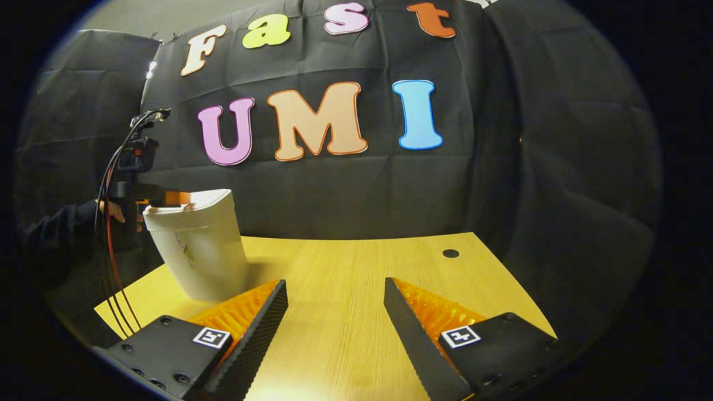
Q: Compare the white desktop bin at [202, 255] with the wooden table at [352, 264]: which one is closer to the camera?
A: The white desktop bin.
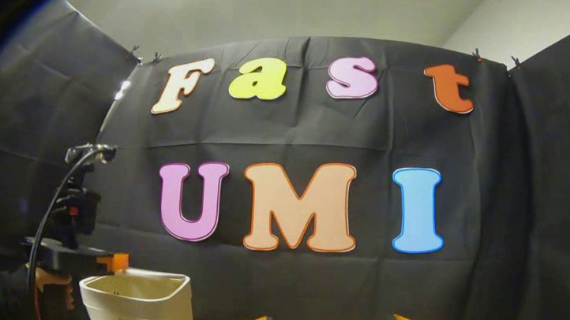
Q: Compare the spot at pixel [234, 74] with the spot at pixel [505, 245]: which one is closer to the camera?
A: The spot at pixel [505, 245].
